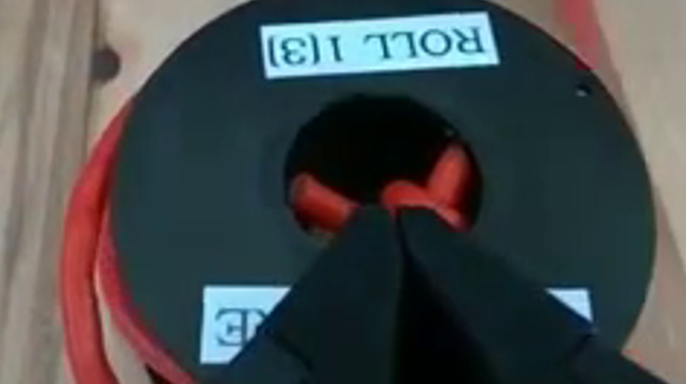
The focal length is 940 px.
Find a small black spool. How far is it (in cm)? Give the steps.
Position in the image: (231, 129)
Opposite edges: (111, 208), (633, 143)
Size in the image = sqrt((633 - 111)**2 + (208 - 143)**2) = 526 px
Actual size ~ 6.5 cm
Distance = focal length * actual size / size in the image = 940 * 6.5 / 526 = 11.6 cm
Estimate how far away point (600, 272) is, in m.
0.107
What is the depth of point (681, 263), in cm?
15.1
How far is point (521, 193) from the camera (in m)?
0.113
